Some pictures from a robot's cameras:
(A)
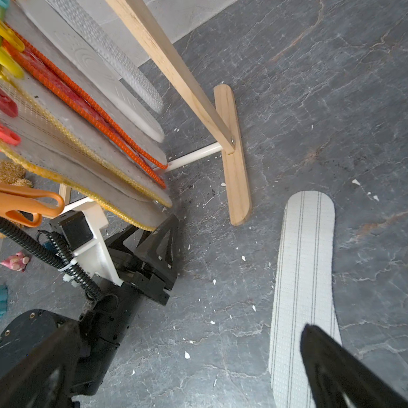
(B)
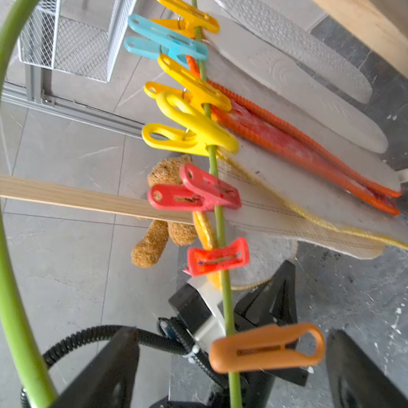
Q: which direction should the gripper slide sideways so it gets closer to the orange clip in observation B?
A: right
